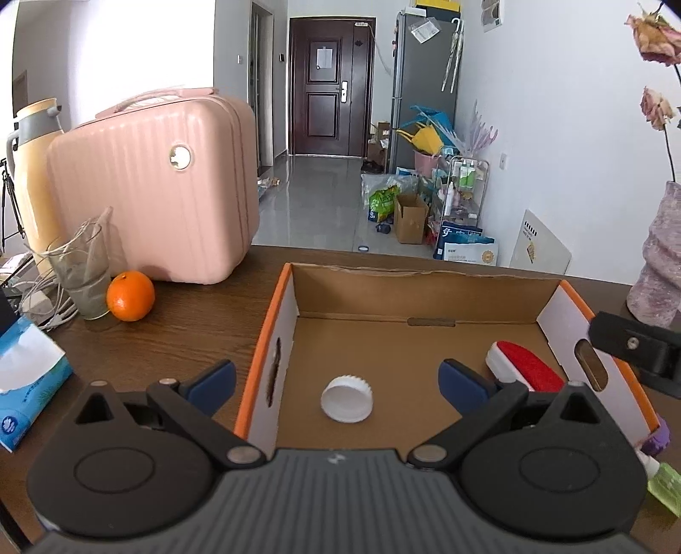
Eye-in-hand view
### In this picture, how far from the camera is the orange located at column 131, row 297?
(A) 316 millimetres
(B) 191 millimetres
A

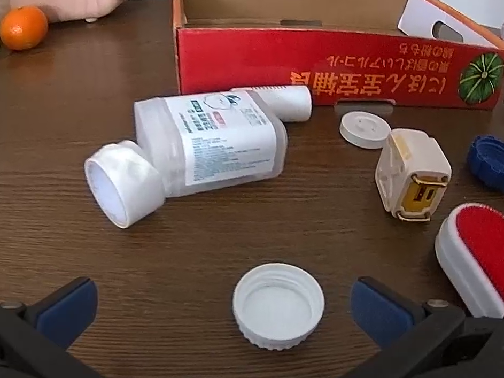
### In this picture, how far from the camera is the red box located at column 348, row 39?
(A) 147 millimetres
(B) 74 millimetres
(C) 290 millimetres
C

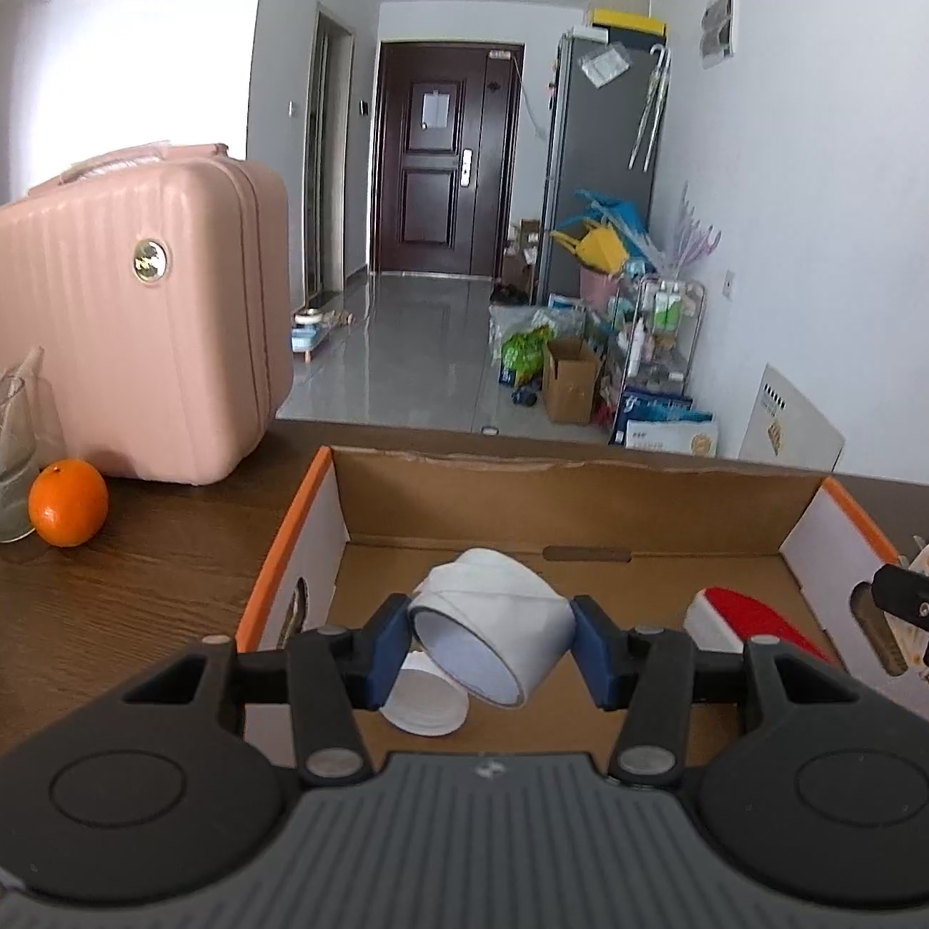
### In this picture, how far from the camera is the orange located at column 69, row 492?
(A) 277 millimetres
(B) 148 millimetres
A

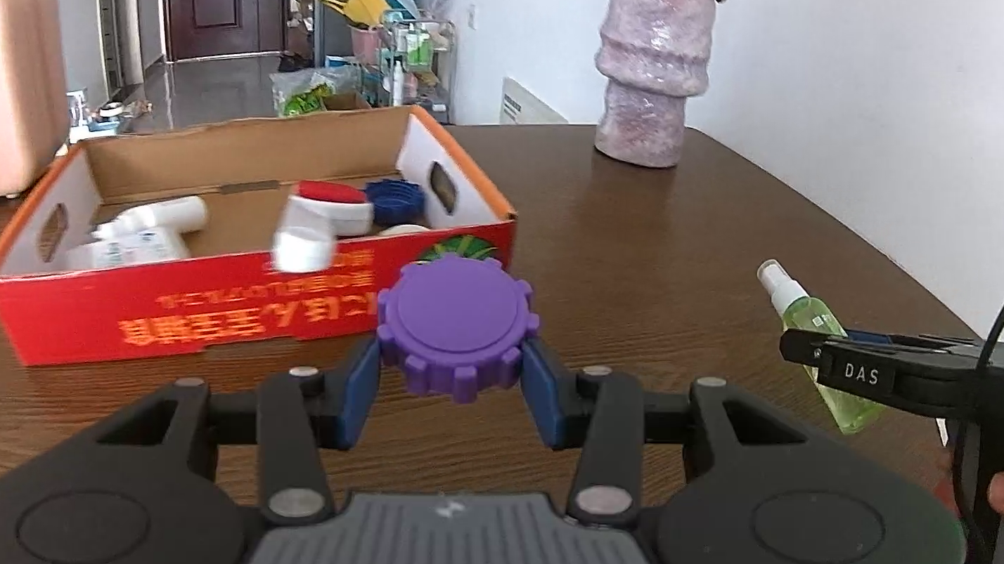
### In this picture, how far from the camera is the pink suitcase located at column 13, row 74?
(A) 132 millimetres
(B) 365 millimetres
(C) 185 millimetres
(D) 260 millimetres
B

